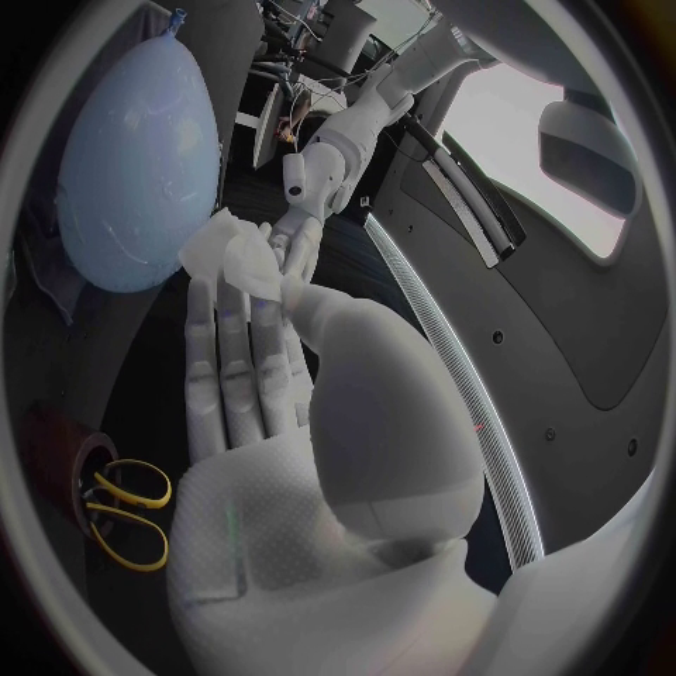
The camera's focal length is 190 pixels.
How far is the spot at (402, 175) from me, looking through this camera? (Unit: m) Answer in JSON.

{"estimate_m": 2.0}

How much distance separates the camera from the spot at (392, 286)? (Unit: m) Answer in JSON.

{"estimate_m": 1.9}

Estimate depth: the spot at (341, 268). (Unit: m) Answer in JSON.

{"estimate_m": 1.6}

